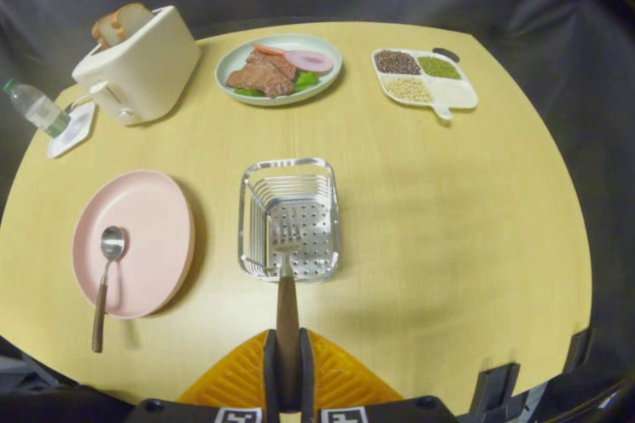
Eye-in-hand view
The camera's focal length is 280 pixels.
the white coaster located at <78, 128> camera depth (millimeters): 438
